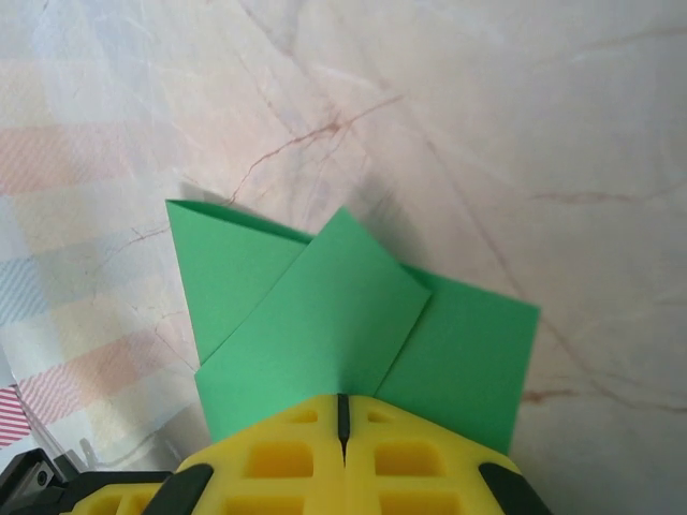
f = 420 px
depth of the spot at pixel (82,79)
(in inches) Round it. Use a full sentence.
Seen from the camera, the spot at pixel (82,79) lies at a depth of 5 in.

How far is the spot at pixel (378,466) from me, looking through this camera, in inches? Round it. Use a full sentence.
The z-distance from the camera to the spot at pixel (378,466) is 3 in.

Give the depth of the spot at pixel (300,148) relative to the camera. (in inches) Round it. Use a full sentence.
Relative to the camera, the spot at pixel (300,148) sits at a depth of 3 in.

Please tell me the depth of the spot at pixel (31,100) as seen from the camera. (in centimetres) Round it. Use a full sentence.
In this image, the depth of the spot at pixel (31,100) is roughly 17 cm.

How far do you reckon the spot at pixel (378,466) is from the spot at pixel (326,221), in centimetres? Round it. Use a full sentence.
A string stretched from the spot at pixel (378,466) to the spot at pixel (326,221) would measure 4 cm.

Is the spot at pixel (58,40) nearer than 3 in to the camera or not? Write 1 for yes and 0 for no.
0

